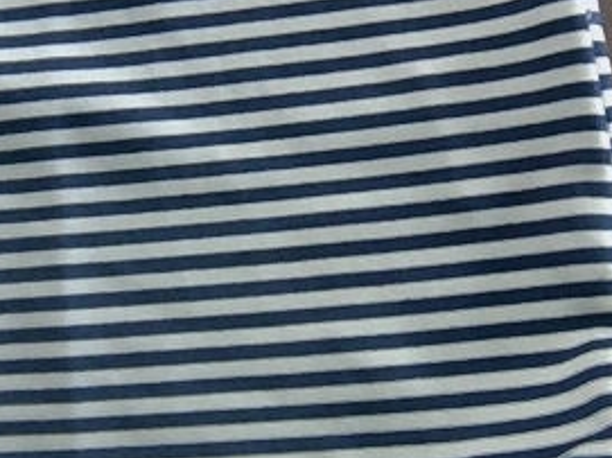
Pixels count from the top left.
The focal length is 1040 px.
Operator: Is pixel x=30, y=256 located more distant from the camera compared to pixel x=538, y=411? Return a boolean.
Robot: True
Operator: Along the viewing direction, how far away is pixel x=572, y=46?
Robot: About 7.9 in.
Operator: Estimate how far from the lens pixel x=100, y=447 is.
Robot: About 8.7 in.
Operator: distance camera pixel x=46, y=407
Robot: About 8.9 in.
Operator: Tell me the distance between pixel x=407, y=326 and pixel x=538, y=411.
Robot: About 1.2 in.
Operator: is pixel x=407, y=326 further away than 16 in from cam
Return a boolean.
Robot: False
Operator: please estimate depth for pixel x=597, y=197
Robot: About 7.8 in.
